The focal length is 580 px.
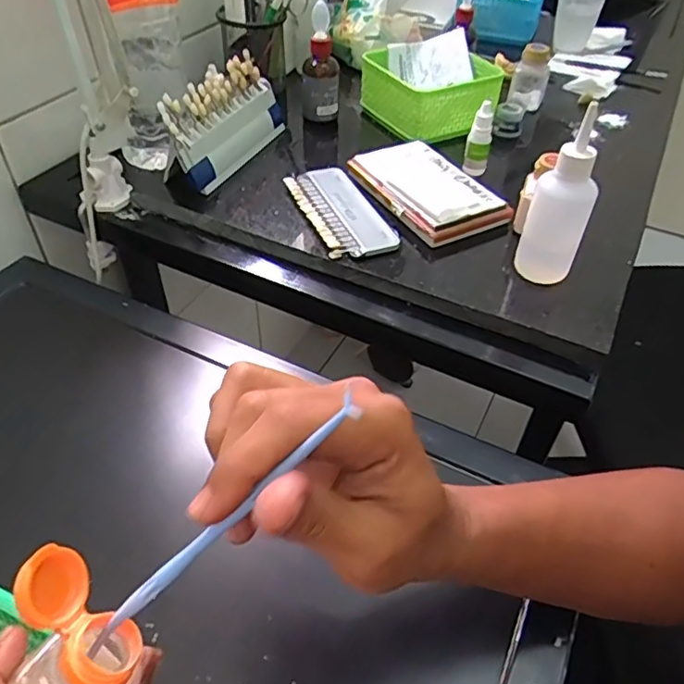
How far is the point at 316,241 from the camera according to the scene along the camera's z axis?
1.784ft

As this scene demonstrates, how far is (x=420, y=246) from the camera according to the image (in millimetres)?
545

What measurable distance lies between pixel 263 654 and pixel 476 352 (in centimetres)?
28.5

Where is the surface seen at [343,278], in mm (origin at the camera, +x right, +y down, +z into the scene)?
(2, -58, 528)

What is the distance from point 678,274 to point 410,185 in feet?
2.526

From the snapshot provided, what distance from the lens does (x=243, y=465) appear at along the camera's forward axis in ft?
0.681

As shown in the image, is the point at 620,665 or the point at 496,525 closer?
the point at 496,525

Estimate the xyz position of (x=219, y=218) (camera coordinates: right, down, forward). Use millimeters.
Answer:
(-117, -119, 565)

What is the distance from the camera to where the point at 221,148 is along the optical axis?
23.83 inches

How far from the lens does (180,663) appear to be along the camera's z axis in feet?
1.156

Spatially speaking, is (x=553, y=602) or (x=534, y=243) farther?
(x=534, y=243)

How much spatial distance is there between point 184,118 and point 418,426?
36.7 cm

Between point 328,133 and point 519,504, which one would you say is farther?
point 328,133

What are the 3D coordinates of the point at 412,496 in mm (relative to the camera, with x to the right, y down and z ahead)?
(30, 65, 244)

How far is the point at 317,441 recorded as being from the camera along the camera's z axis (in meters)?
0.211

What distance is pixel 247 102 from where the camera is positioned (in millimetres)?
643

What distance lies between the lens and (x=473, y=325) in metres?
0.492

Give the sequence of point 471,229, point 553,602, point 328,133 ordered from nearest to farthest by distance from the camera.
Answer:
point 553,602, point 471,229, point 328,133

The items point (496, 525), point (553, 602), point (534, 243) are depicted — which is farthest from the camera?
point (534, 243)

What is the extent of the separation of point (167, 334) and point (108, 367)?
2.65 inches

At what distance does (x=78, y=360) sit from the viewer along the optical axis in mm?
559

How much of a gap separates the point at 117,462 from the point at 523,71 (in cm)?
66.7

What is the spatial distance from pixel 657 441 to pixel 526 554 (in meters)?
0.719
